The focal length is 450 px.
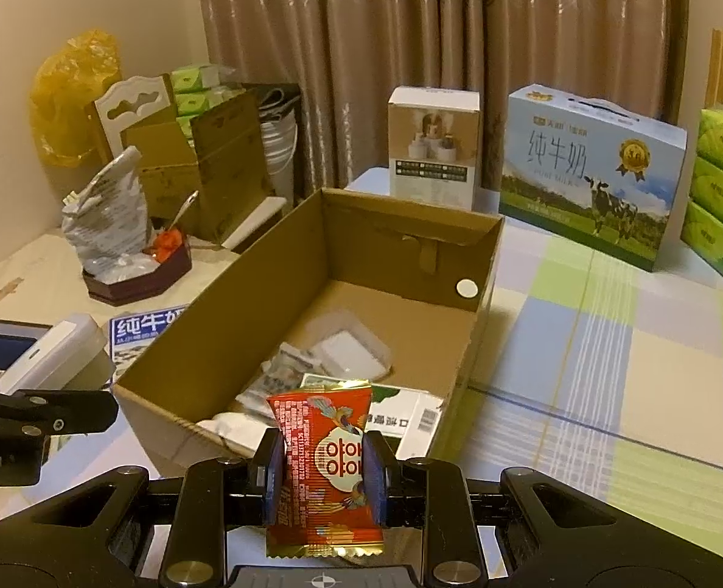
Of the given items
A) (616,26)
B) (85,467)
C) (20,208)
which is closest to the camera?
(85,467)

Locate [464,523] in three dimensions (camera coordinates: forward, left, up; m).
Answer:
(0.070, -0.018, -0.039)

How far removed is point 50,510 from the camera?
6.1 cm

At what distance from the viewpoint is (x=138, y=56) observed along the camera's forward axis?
1.554 metres

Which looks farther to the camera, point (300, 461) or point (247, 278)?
point (247, 278)

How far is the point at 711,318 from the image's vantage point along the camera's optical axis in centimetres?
51.1

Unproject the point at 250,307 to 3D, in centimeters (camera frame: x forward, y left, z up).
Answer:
(43.5, 10.8, -1.2)

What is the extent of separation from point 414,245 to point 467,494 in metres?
0.441

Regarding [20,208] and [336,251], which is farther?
[20,208]

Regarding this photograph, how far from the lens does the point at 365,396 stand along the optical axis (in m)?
0.155

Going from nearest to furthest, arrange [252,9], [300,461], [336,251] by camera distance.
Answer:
[300,461], [336,251], [252,9]

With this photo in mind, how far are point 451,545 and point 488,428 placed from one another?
37.0 centimetres

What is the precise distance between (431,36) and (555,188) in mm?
1009

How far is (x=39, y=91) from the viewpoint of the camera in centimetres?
112.2

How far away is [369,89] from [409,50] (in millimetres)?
235

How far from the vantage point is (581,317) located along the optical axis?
525 mm

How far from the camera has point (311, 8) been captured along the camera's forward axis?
143.7 centimetres

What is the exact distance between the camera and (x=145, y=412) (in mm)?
269

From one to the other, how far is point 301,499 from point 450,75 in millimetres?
1554

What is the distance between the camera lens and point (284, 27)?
1.577 metres

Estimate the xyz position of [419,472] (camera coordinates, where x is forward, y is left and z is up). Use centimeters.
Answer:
(9.7, -1.4, -4.0)

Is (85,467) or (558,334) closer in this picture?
(85,467)

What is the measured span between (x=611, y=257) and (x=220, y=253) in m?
0.950
